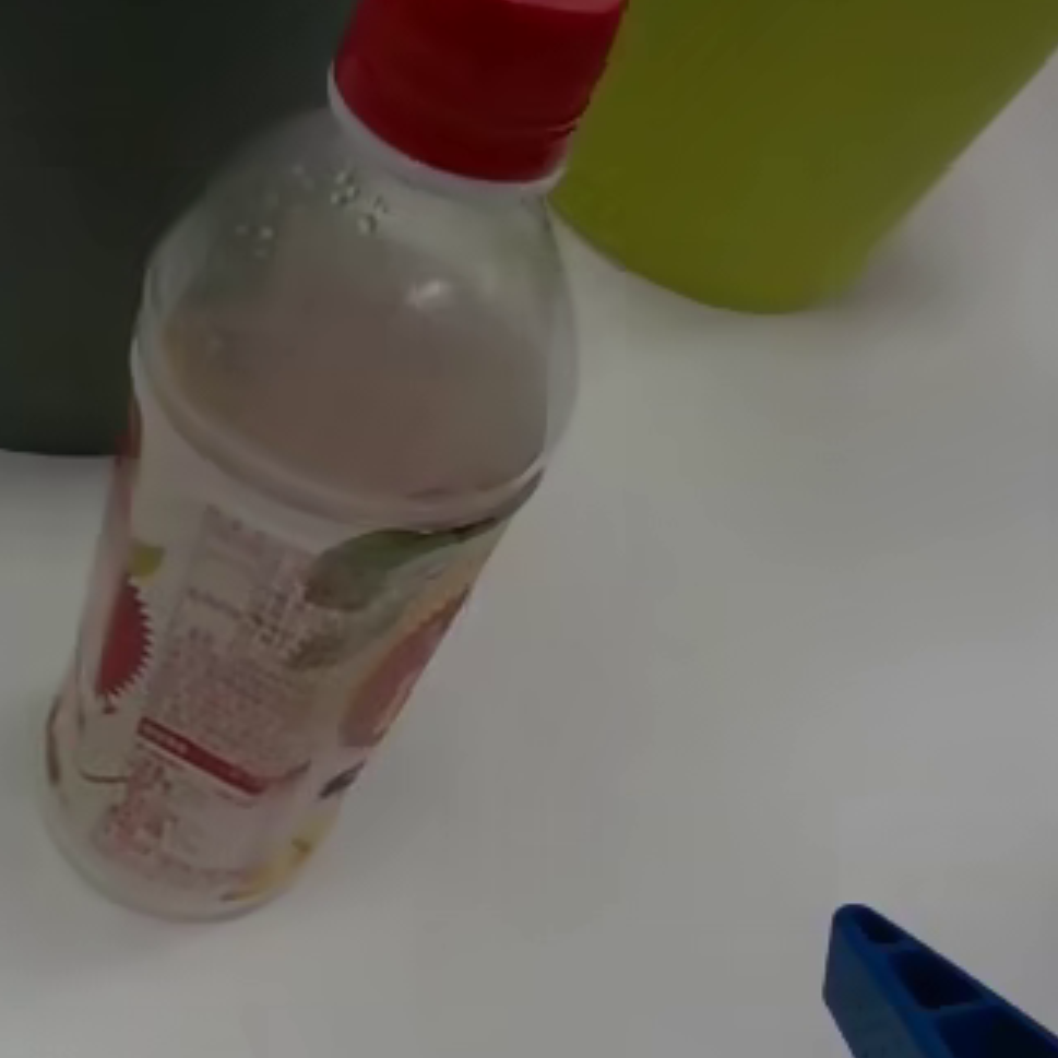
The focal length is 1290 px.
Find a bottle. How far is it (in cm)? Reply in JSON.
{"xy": [355, 365], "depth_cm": 16.9}
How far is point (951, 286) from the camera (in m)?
0.550
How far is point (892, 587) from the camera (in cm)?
42.1
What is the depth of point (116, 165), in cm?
27.3
